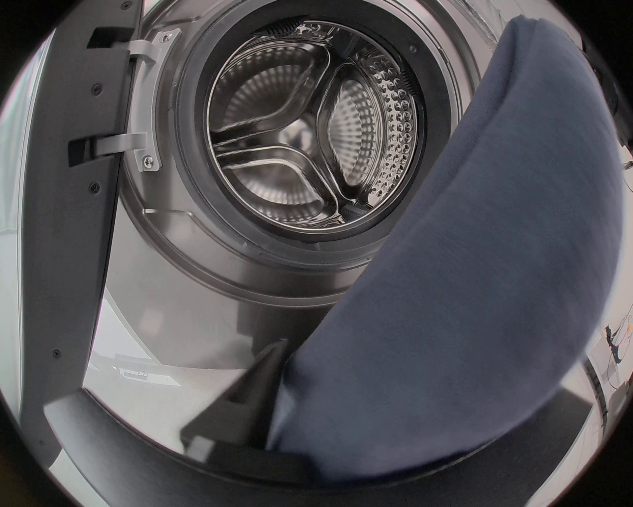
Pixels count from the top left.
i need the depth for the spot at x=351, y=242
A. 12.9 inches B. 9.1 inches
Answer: B
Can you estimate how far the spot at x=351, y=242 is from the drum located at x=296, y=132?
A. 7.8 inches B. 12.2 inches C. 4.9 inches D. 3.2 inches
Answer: B
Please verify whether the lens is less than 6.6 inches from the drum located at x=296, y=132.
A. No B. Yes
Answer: A
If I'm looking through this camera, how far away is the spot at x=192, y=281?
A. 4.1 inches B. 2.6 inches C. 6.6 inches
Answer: C
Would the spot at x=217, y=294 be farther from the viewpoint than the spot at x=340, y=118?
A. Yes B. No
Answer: B
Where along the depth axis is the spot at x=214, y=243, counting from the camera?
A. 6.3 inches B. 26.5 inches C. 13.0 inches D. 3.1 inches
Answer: A
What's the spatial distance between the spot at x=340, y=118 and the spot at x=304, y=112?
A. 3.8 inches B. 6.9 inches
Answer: A
